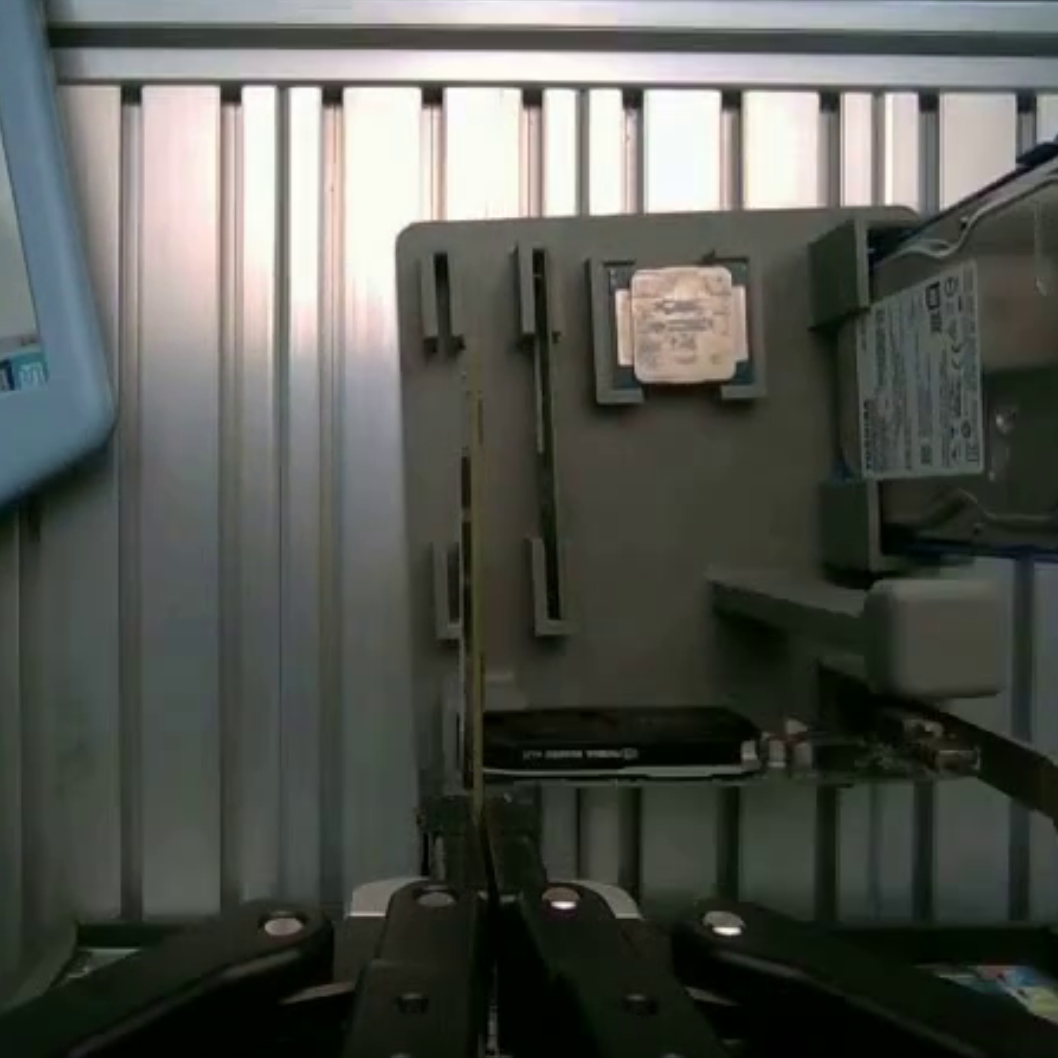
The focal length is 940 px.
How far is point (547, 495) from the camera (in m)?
0.347
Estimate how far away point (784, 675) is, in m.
0.363
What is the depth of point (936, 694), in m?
0.227
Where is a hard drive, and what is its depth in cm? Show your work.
Pixel: (1009, 415)
Opposite edges: (1006, 182), (1010, 551)
Apparent size = sqrt((1010 - 1006)**2 + (551 - 182)**2) = 369 px
True size ~ 10.2 cm
Depth = focal length * true size / apparent size = 940 * 10.2 / 369 = 26.0 cm
